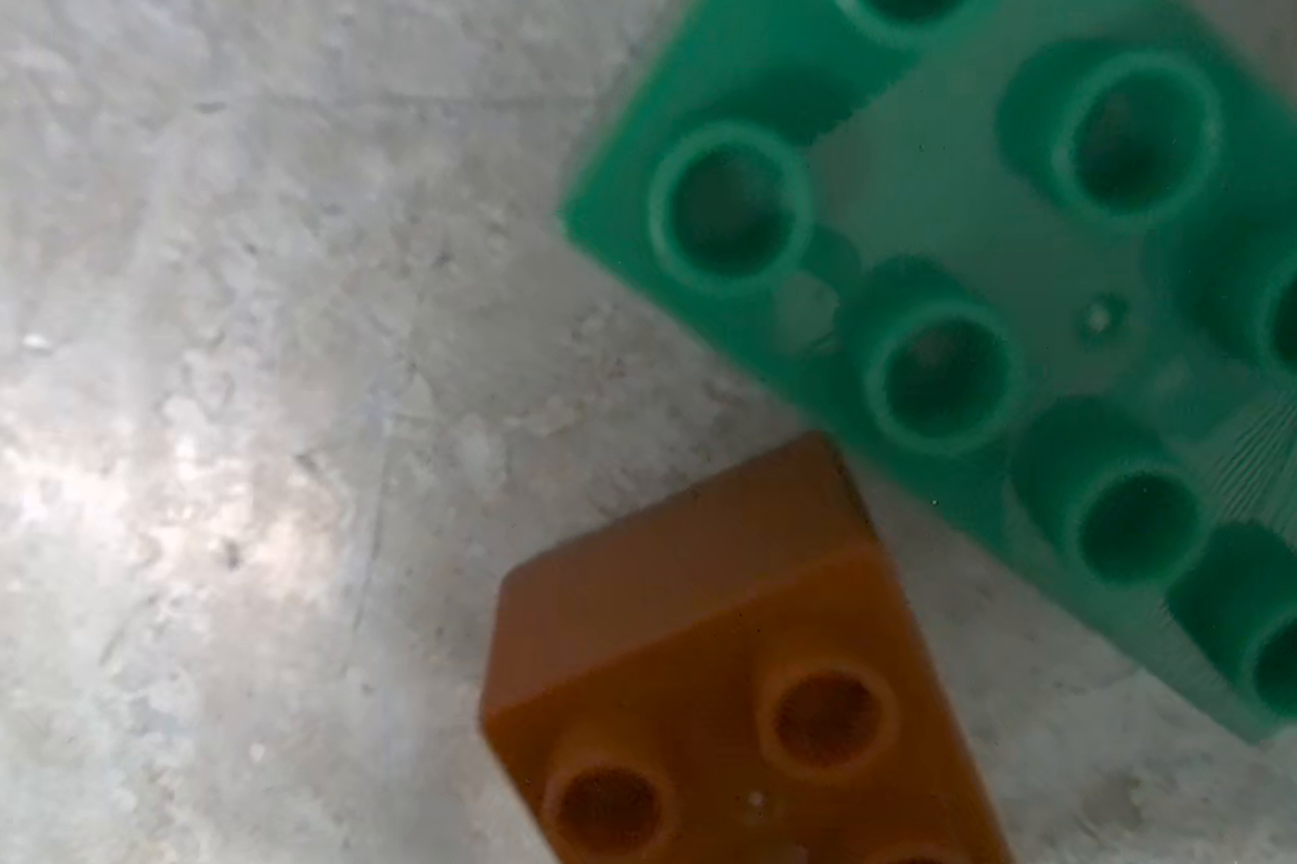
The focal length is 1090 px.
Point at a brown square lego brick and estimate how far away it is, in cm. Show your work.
Location: (722, 735)
Opposite edges: (546, 834), (931, 663)
Apparent span = √((931 - 546)² + (834 - 663)²) = 421 px
True span ≈ 2.9 cm
Distance from the camera = focal length · true span / apparent span = 1090 · 2.9 / 421 = 7.5 cm
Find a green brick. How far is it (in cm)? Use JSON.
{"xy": [948, 178], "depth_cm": 6.5}
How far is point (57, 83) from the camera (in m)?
0.083
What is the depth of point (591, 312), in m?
0.090
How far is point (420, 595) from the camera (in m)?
0.099
